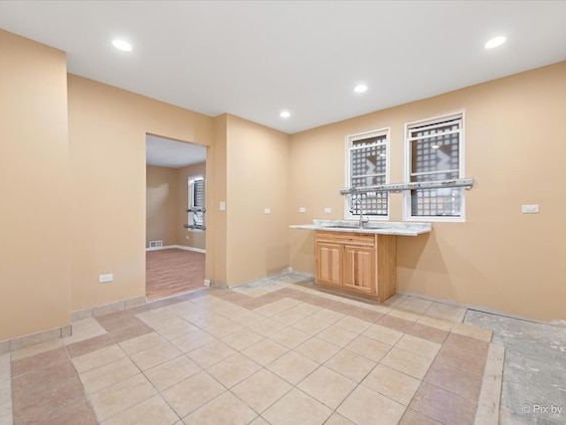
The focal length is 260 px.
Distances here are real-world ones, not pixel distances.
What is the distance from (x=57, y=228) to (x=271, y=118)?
3349mm

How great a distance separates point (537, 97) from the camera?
280cm

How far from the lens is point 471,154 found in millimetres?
3237

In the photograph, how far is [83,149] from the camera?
326 cm

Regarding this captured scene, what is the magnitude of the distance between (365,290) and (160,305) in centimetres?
287

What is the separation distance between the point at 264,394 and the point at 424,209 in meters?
3.24

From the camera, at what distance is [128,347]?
2.53 meters

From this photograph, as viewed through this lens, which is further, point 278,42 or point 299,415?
point 278,42

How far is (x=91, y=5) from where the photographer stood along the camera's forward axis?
7.02 feet

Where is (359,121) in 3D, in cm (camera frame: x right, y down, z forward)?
(134, -157, 438)

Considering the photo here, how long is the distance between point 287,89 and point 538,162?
3.16 metres

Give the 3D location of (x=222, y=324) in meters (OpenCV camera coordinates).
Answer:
(-0.68, 1.28, 2.97)

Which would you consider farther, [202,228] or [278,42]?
[202,228]

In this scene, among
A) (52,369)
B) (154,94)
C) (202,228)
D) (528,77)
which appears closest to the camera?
(52,369)

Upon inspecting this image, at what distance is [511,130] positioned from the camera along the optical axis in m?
2.95

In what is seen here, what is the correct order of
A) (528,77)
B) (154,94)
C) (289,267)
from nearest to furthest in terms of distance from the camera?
(528,77), (154,94), (289,267)

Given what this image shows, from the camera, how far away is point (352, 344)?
2460 mm

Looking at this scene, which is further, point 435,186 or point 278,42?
point 435,186

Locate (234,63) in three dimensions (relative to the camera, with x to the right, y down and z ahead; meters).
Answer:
(-0.54, -1.68, 2.91)

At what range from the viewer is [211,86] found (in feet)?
11.3

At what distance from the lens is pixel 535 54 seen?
2552mm

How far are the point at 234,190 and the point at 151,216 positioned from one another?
226 inches

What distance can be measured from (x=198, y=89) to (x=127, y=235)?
2207mm
